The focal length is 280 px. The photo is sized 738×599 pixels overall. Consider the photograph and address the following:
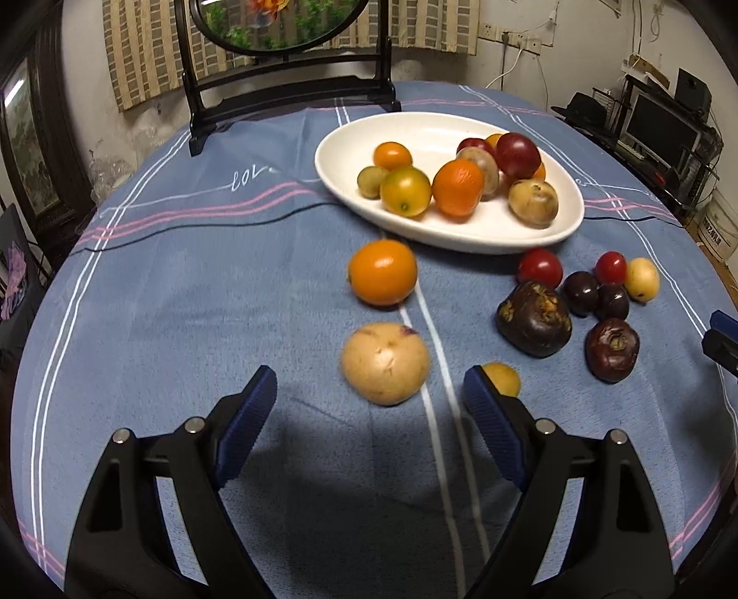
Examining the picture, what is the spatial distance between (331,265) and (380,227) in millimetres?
44

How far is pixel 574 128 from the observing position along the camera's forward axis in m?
0.89

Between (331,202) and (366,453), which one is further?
(331,202)

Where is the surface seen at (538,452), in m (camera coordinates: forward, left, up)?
(0.060, -0.048, -0.046)

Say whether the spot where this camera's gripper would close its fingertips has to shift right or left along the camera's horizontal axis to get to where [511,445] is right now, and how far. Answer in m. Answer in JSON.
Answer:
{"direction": "right", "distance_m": 0.042}

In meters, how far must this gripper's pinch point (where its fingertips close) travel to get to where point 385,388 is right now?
0.02

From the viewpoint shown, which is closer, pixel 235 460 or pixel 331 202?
pixel 235 460

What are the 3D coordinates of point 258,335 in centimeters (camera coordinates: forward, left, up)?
(15.4, 6.3, -2.5)

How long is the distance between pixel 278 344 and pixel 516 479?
13.1 centimetres

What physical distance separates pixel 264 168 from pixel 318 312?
176mm

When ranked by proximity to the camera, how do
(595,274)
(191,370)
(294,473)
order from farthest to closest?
(595,274)
(191,370)
(294,473)

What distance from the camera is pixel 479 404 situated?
96 millimetres

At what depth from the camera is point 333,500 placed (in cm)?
10.0

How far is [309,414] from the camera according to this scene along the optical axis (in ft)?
0.42

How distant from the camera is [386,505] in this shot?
0.325ft

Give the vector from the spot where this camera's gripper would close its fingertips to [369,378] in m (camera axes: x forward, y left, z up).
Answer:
(-0.013, -0.001, -0.002)

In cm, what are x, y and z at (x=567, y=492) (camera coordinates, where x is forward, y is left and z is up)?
(9.0, -10.2, -10.3)

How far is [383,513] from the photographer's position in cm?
9.6

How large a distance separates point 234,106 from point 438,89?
42.5cm

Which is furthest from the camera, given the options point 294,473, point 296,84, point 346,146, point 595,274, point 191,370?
point 296,84

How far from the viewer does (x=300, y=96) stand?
39.5cm

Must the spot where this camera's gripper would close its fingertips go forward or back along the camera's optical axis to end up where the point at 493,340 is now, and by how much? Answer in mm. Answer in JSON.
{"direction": "forward", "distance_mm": 22}

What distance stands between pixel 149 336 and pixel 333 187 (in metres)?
0.17

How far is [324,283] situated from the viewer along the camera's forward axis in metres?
0.18

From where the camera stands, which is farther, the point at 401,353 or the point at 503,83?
the point at 503,83

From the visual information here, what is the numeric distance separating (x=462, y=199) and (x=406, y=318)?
3.77 inches

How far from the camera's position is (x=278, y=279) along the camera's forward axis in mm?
179
